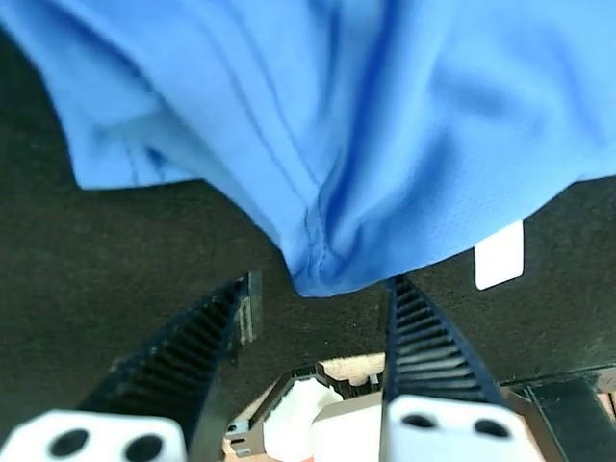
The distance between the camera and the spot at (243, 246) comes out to 17.1 centimeters.
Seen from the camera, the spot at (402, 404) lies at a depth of 8.0 centimeters.
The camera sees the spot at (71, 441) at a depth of 7.2 centimeters.
